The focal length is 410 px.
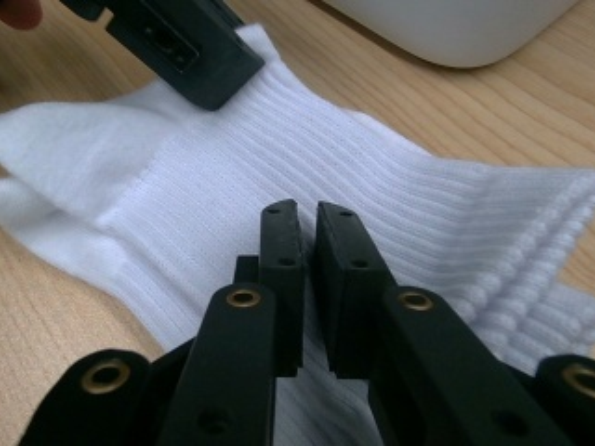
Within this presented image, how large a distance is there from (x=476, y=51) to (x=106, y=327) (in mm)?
155

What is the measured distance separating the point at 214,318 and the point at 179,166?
7.2 cm

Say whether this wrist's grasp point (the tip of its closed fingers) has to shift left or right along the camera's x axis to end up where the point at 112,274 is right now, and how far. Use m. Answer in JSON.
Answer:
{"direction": "left", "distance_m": 0.048}

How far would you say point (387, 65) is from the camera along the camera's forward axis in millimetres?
163

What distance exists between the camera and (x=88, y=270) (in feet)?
0.329

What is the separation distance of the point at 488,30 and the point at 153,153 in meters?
0.121

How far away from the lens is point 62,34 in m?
0.165

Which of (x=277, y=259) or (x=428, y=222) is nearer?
(x=277, y=259)

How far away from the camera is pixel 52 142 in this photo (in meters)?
0.109

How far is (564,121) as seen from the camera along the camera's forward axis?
0.153 m

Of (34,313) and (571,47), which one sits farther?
(571,47)

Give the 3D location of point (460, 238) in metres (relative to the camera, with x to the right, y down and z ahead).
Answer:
(0.044, 0.004, 0.113)

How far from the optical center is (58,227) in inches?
4.24

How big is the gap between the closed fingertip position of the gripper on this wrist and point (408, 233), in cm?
3.0

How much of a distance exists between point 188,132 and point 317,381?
8.5 cm

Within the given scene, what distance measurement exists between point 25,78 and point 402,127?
5.75 inches

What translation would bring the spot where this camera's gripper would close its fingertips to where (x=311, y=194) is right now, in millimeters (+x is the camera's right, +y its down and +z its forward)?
(2, -15, 9)

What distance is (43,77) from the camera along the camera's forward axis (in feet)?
0.500

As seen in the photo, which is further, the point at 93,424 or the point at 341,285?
the point at 341,285

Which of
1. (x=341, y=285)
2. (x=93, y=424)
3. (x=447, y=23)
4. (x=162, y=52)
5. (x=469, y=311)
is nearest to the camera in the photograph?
(x=93, y=424)

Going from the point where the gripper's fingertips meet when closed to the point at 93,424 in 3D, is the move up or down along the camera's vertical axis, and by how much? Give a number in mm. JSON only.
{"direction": "down", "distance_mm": 18}

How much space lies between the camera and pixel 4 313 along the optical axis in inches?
4.30

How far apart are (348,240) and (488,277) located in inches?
1.54

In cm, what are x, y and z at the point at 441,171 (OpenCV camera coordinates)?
(4.5, -1.6, 12.9)

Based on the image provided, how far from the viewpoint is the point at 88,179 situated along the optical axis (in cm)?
11.1

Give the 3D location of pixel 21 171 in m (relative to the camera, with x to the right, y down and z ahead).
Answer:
(-0.075, -0.014, 0.104)

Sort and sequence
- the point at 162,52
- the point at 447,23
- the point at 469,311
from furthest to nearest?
the point at 447,23
the point at 162,52
the point at 469,311
